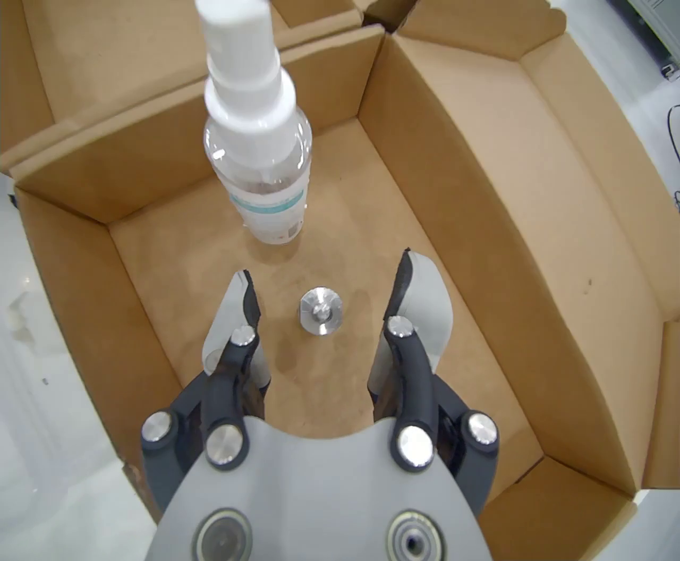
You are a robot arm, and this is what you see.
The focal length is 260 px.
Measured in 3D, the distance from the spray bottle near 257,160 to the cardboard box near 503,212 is 0.131 m.
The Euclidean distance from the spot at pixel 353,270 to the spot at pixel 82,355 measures 0.152 m.
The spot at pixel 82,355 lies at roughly 0.103 m from the camera.
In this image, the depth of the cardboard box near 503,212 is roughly 0.135 m.
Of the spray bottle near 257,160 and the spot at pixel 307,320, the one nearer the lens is the spray bottle near 257,160.
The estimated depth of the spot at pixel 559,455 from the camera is 0.167 m.
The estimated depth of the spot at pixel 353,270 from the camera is 0.186 m.
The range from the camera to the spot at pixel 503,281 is 0.154 m.
